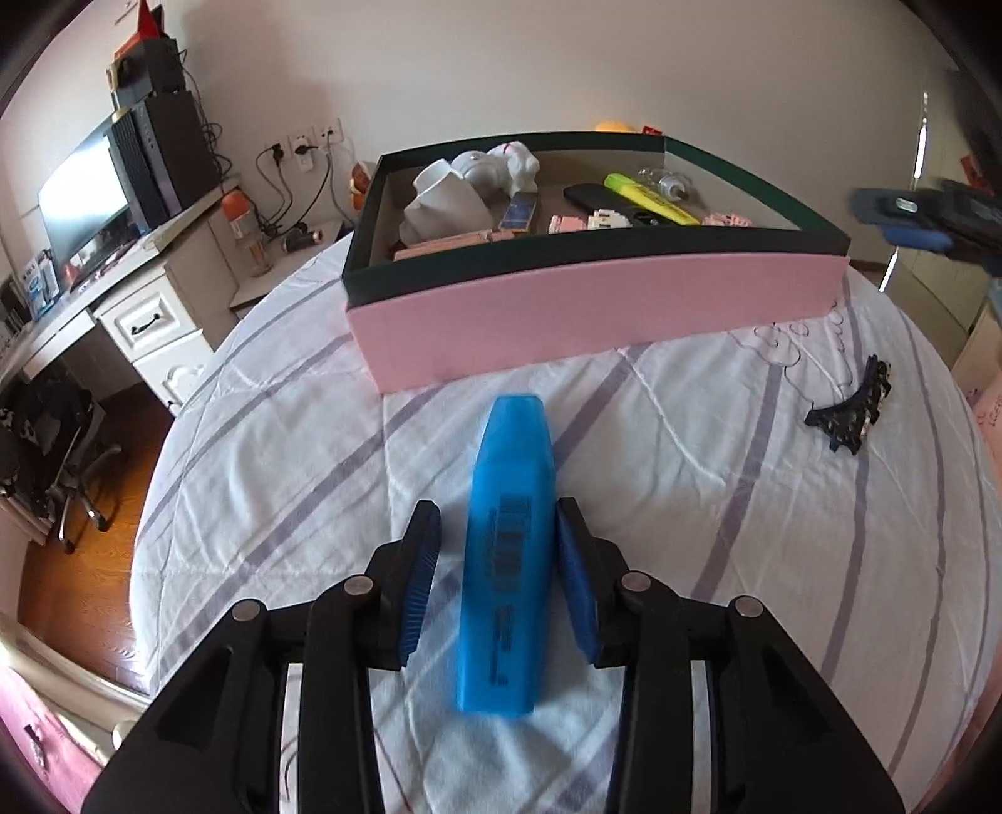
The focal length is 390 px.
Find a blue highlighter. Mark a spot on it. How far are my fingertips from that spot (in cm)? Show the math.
Where the fingertips would meet: at (491, 512), depth ≈ 13.1 cm
Blue highlighter: at (513, 496), depth ≈ 10.6 cm
Forward = object depth - fingertip depth = 10.6 - 13.1 = -2.5 cm
Right of the fingertips ≈ 0.6 cm
Down from the fingertips ≈ -1.1 cm
Total distance = √(forward² + right² + down²) = √((-2.5)² + 0.6² + (-1.1)²) = 2.8 cm
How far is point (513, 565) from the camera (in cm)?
9.7
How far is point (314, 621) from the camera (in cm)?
6.3
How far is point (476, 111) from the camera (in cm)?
92.9
